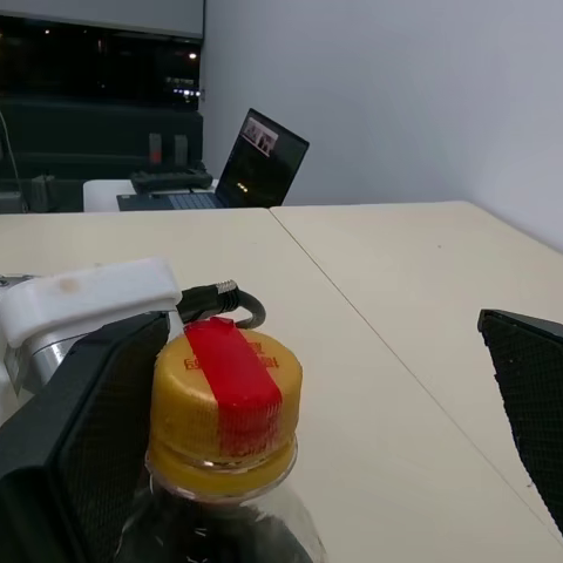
Input: If the laptop and the yellow cap seen at [226, 389] swapped places, would the laptop look bigger to the camera afterward?
Output: yes
Input: Using a depth slice that isolates whichever of the yellow cap seen at [226, 389] and the laptop is nearer, would the slice exclude the laptop?
Output: yes
